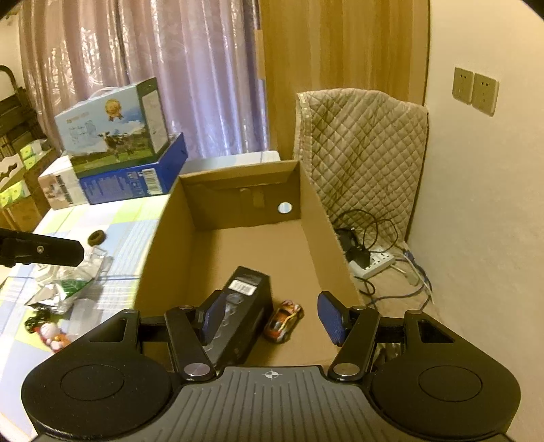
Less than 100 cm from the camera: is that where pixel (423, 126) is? yes
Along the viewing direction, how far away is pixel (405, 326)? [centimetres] approximately 7.3 cm
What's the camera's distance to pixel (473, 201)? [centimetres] approximately 48.8 cm
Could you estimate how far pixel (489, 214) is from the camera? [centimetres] approximately 43.5 cm
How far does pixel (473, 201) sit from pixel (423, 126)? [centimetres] approximately 28.8 cm
